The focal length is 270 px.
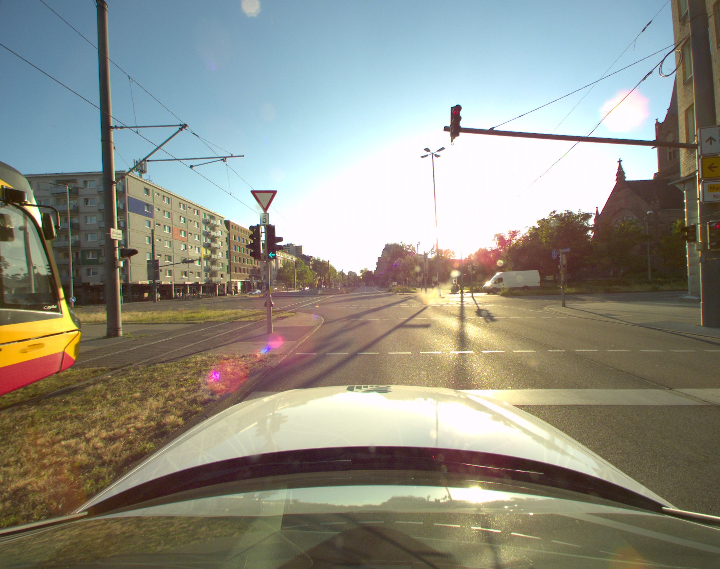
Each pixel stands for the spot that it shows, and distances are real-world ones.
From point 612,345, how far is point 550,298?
18.1 meters

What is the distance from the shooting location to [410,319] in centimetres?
1136

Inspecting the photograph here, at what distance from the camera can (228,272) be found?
74.2 metres

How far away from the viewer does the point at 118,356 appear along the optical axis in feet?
21.1

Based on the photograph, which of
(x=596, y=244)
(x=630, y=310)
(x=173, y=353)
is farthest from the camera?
(x=596, y=244)

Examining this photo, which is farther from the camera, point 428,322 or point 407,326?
point 428,322

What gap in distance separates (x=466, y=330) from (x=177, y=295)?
6361cm

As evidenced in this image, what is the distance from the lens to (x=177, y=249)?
5447 centimetres

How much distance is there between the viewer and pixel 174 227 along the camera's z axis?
54.0m

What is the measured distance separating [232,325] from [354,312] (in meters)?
6.11

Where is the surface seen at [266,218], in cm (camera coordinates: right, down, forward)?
(-323, -207, 882)

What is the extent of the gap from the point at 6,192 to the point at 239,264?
83064 millimetres

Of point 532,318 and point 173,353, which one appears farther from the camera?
point 532,318

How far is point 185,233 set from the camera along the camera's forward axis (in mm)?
56860

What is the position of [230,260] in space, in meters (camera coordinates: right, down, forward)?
(-37.46, -6.22, 75.09)

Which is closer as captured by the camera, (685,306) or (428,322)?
(428,322)

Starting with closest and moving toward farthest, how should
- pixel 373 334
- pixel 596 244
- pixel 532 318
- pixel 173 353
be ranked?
pixel 173 353 → pixel 373 334 → pixel 532 318 → pixel 596 244

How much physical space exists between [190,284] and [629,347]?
71.7m

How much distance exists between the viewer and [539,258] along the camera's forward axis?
55.0m

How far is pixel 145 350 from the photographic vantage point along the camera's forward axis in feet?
23.1

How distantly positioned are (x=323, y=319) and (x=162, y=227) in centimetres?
5428

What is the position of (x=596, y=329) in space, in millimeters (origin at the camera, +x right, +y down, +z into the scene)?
(7427, 1470, 8630)

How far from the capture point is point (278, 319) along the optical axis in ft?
41.7
